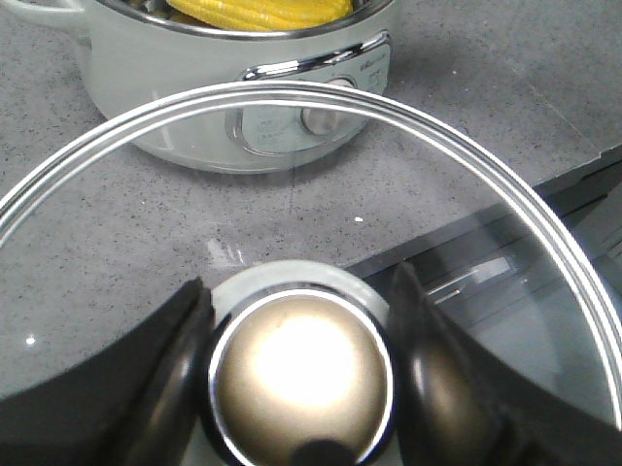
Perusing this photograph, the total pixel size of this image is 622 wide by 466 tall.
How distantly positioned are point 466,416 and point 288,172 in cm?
31.6

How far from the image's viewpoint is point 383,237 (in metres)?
0.357

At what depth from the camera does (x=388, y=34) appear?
31.0 centimetres

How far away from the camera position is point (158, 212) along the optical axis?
1.143 ft

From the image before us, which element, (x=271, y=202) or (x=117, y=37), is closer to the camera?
(x=117, y=37)

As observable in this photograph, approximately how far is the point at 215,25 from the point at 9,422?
0.366 metres

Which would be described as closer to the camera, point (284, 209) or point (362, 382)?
point (362, 382)

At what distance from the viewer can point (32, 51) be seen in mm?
433

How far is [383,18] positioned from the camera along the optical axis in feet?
0.982

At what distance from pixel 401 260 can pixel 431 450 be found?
0.913ft

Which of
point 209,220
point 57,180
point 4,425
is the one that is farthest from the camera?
point 209,220

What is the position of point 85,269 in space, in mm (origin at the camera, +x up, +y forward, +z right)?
(-38, 316, -150)

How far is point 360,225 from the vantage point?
0.361 meters

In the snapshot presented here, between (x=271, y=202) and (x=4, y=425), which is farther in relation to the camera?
(x=271, y=202)

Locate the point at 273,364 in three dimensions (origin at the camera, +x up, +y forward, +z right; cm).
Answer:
(-3.2, 10.0, -0.8)

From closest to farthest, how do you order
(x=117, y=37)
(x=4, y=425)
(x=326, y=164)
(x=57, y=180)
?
(x=4, y=425) → (x=57, y=180) → (x=117, y=37) → (x=326, y=164)

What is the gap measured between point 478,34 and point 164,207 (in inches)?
15.37

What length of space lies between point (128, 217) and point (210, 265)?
2.80 inches

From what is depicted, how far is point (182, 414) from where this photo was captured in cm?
9.1

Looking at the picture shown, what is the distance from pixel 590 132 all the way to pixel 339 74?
289mm

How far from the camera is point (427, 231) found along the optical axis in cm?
36.5

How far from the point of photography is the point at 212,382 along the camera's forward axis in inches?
3.85

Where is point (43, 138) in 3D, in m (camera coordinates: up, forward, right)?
(0.057, 0.377, -0.210)
